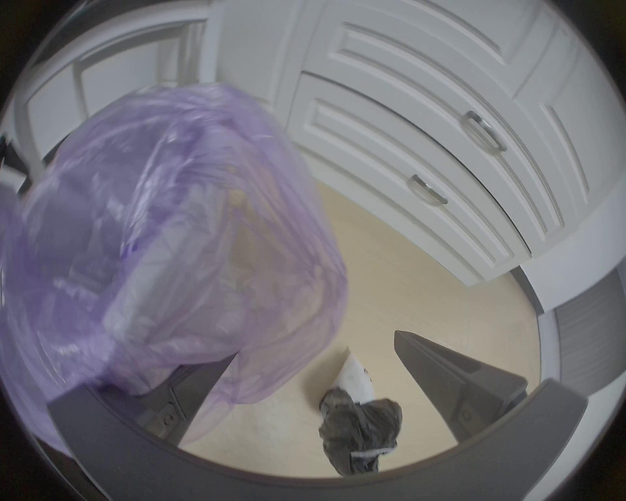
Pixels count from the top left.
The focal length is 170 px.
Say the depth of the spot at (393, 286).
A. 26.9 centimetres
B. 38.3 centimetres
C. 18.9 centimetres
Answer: B
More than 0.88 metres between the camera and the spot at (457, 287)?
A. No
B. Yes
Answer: A
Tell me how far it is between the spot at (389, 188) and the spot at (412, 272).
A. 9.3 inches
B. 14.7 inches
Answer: A
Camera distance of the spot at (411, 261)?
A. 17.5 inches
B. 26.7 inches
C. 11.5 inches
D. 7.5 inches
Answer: A
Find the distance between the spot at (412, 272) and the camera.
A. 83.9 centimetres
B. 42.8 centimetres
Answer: B
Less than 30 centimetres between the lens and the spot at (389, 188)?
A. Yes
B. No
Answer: B
